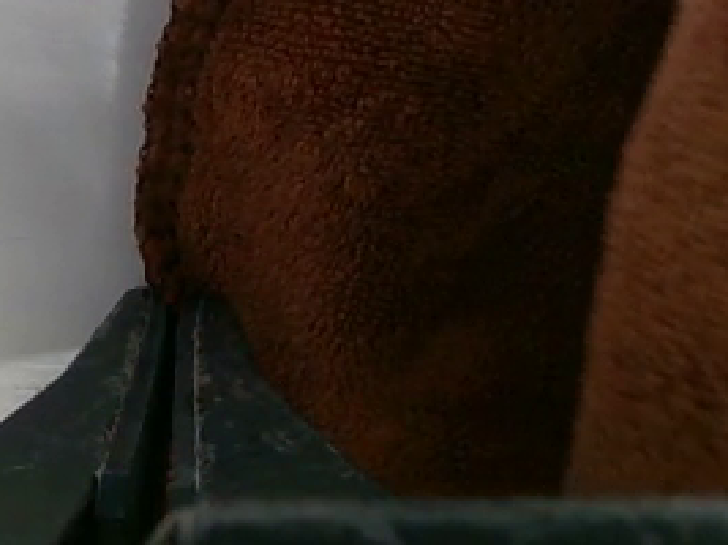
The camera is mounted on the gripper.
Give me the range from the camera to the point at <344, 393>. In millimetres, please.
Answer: 147 millimetres
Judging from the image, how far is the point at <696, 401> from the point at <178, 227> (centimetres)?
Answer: 6.1 centimetres
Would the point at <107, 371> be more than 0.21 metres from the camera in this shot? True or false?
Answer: false
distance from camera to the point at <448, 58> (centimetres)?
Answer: 12.8 centimetres
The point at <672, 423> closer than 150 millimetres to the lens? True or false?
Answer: true
